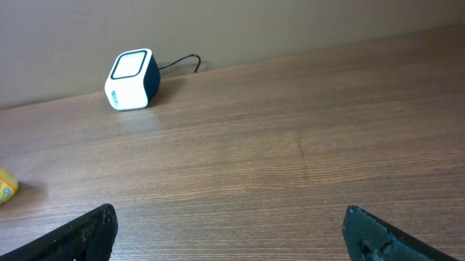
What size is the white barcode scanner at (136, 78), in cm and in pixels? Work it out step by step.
Physical size: about 11.3 cm
Opposite edges: (105, 84), (159, 75)
Size in pixels = sqrt((159 - 105)^2 + (84 - 75)^2) = 55 px
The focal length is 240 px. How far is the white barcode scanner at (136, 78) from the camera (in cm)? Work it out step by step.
Depth = focal length * physical size / size in pixels = 240 * 11.3 / 55 = 49.3 cm
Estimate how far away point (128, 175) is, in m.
0.336
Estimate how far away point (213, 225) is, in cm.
24.8
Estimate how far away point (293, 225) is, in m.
0.231
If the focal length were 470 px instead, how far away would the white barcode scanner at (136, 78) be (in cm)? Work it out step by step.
Depth = focal length * physical size / size in pixels = 470 * 11.3 / 55 = 96.6 cm
